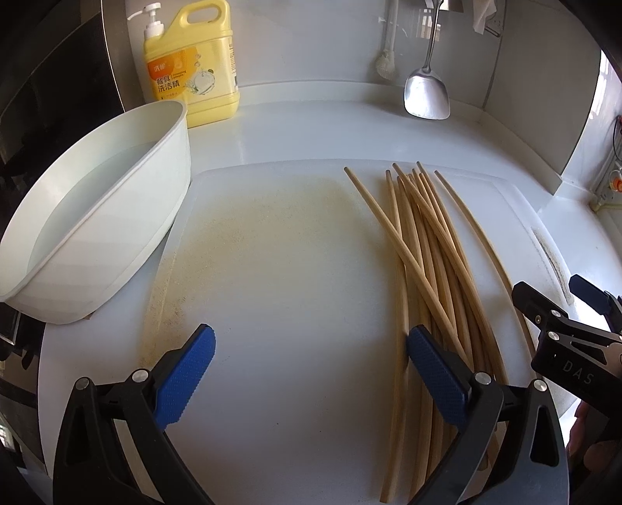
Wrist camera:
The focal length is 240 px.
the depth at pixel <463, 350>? about 10.3 centimetres
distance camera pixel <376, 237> about 15.9 centimetres
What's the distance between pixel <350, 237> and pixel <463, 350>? about 10.3 centimetres
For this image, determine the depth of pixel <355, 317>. about 12.7 centimetres
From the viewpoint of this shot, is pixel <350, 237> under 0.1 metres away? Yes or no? no
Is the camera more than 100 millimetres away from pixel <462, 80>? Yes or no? yes
